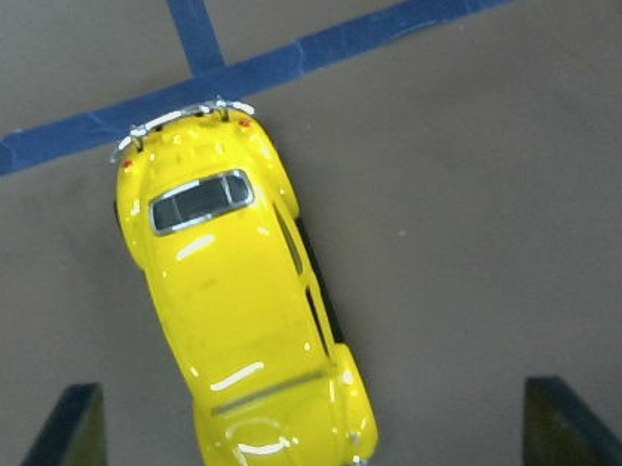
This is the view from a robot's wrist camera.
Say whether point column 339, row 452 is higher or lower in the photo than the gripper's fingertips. lower
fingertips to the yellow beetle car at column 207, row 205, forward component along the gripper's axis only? 1.6 cm
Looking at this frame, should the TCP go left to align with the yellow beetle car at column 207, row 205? yes
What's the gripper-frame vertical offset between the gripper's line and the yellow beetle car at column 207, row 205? up 4.3 cm
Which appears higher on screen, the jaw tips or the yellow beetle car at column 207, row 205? the yellow beetle car at column 207, row 205
